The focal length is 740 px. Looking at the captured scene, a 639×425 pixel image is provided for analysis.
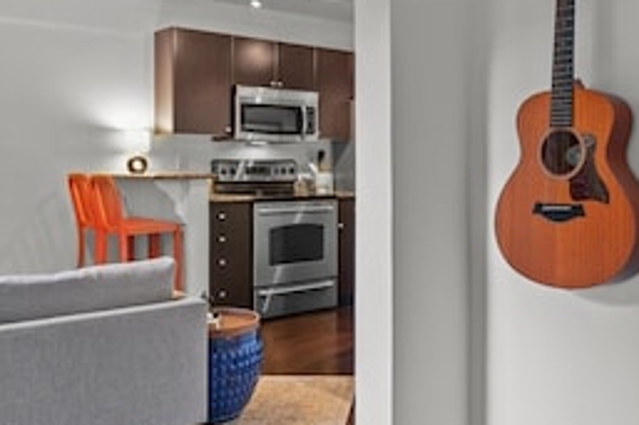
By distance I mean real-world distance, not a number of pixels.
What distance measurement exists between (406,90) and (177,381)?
164 cm

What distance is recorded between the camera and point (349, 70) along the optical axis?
6.50m

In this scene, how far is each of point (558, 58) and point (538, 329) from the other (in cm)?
70

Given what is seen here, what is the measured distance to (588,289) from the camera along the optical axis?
69.3 inches

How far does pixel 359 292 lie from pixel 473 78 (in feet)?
2.18

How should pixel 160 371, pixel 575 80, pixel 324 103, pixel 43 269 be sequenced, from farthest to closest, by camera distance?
pixel 324 103 > pixel 43 269 > pixel 160 371 > pixel 575 80

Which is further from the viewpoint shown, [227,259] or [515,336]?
[227,259]

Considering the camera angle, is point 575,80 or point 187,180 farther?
point 187,180

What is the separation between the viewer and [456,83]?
199 centimetres

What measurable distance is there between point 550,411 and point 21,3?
4.53 metres

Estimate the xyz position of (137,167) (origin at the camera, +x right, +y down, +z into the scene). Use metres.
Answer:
(-1.29, -0.33, 5.52)

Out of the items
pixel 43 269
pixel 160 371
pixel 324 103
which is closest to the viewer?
pixel 160 371

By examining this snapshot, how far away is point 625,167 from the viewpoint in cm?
164

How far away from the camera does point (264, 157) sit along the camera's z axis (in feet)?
20.8

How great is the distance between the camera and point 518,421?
1.95 m

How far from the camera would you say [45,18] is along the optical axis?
519cm

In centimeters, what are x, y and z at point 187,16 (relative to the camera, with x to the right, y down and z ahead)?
(-99, -152, 577)

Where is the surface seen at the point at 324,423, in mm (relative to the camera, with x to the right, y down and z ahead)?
(37, 945, 3405)

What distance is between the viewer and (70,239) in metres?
5.30

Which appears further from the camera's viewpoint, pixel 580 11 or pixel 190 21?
pixel 190 21

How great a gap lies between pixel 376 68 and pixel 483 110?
1.09 feet

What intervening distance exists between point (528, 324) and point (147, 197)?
4.22 m

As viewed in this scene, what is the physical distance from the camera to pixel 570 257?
170cm
